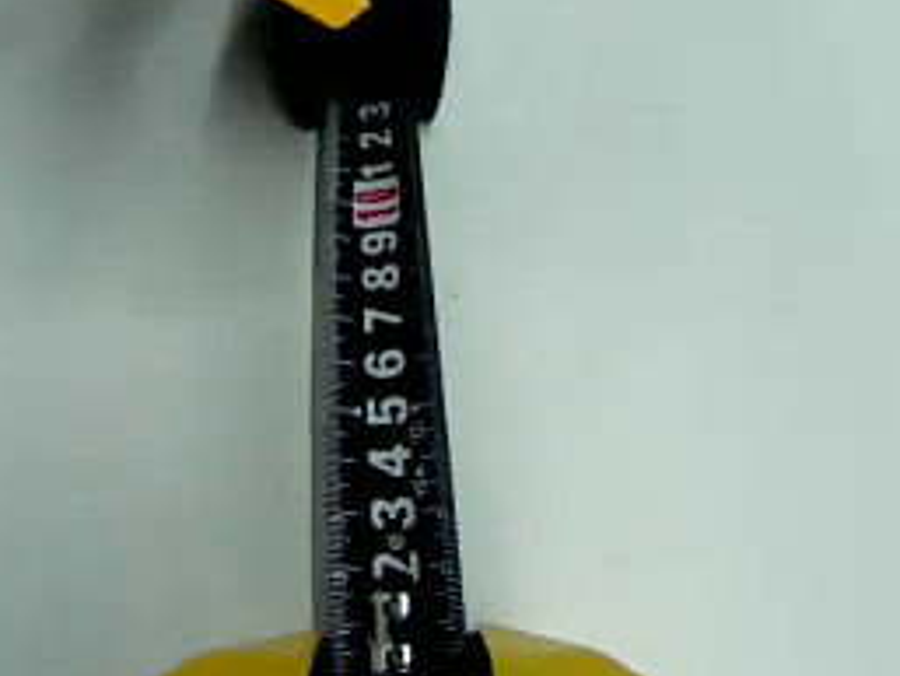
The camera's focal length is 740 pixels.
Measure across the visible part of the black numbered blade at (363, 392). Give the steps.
True span ≈ 2.2 cm
Edges: (321, 394), (441, 391)
Span in the image = √((441 - 321)² + (394 - 391)²) = 120 px
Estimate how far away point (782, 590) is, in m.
0.124
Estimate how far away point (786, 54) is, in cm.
20.4
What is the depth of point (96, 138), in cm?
20.1
